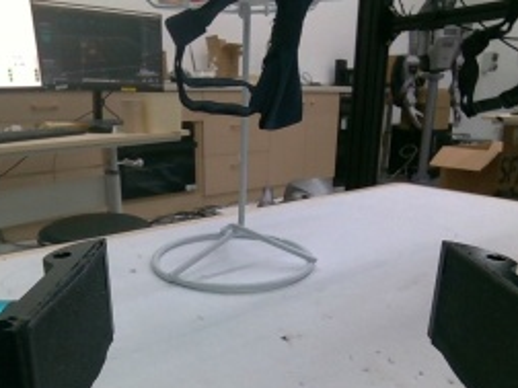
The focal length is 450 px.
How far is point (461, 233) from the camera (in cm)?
46.3
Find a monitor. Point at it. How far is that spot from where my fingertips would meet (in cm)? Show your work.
Where the fingertips would meet: at (266, 275), depth: about 11.4 cm
Monitor: at (99, 44), depth: about 182.2 cm
Ahead = object depth - fingertip depth = 182.2 - 11.4 = 170.8 cm
Right of the fingertips: about -53.8 cm
Down from the fingertips: about -83.8 cm
Total distance = sqrt(ahead^2 + right^2 + down^2) = sqrt(170.8^2 + (-53.8)^2 + (-83.8)^2) = 197.7 cm
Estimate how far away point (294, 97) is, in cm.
30.1
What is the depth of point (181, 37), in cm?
28.6
